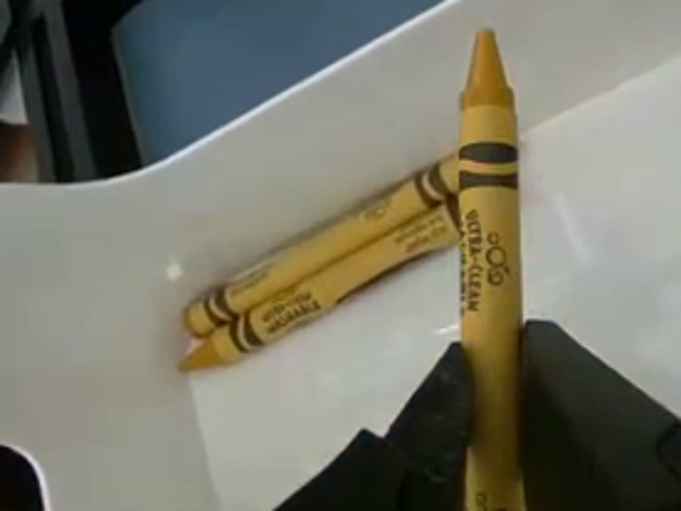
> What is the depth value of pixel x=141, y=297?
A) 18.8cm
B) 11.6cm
A)
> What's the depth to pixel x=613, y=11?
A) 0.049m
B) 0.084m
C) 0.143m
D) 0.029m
C)
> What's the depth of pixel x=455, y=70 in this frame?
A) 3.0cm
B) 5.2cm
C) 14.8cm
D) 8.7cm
C)
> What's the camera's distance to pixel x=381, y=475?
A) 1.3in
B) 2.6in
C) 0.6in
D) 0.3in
B)
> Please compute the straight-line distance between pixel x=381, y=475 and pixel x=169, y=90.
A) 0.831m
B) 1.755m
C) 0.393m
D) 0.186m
D)
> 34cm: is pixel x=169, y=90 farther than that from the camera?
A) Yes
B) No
B)
